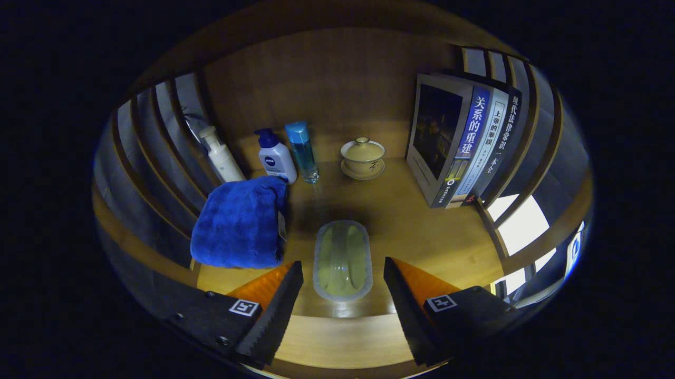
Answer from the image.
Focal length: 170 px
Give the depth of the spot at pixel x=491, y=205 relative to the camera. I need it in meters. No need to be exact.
0.21
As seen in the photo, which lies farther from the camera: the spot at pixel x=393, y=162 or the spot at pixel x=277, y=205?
spot at pixel x=393, y=162
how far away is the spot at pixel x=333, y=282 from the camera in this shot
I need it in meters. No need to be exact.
0.16
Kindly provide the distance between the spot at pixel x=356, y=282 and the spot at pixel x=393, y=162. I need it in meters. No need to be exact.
0.29
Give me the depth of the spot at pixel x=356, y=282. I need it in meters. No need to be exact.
0.16
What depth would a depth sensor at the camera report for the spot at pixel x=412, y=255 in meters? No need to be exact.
0.21
